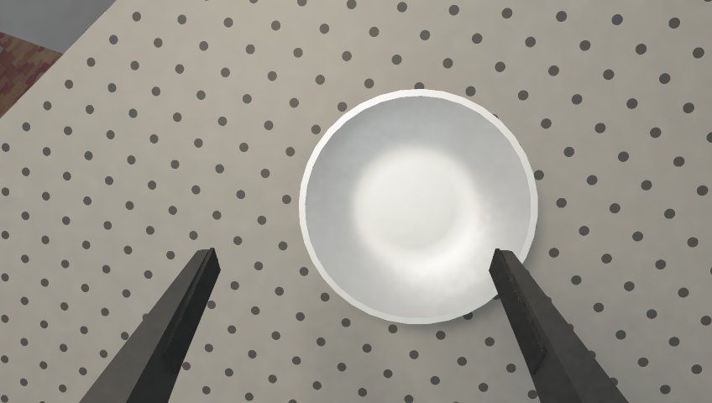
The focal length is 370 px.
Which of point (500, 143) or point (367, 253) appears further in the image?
point (367, 253)

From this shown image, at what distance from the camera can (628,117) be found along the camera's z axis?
180mm

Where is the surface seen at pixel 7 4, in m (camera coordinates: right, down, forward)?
(-0.459, -0.260, 0.484)

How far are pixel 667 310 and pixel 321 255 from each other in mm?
178

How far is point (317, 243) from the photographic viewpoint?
17.9 centimetres

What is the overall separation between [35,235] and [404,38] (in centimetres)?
23.9

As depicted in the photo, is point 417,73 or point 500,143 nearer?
point 500,143

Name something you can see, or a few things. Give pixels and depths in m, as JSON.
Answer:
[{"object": "bowl", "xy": [416, 205], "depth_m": 0.190}]

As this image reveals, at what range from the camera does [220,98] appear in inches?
7.82

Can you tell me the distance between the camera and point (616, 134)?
182mm

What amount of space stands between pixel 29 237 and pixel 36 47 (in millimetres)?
1322

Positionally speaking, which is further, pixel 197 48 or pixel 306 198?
pixel 197 48

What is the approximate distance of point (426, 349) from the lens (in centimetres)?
20.0

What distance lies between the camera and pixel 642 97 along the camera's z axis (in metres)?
0.179

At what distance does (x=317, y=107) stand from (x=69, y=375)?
0.722 ft

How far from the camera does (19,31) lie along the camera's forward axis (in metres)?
0.524

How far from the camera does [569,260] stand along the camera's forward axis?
18.9 cm

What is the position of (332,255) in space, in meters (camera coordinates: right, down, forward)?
(-0.012, 0.027, 0.183)
